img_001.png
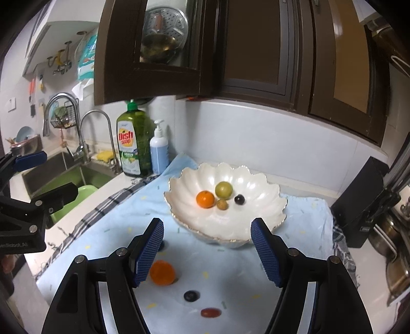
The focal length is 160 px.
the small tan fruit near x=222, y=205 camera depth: 38cm.
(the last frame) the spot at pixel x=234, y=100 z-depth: 45cm.
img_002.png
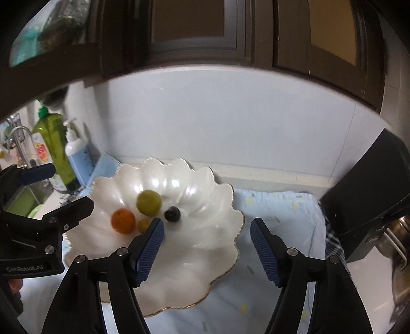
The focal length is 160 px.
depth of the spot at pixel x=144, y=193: 26cm.
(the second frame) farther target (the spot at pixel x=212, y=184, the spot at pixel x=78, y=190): The spot at pixel x=78, y=190.
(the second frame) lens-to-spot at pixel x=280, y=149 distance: 28cm.
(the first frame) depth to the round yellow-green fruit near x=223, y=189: 40cm.
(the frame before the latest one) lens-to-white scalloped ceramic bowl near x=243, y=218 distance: 36cm.
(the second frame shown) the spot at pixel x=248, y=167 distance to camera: 32cm.
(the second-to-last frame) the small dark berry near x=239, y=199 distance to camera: 40cm.
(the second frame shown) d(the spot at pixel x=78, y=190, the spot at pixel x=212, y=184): 36cm.
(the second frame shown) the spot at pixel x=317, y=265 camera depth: 6cm.
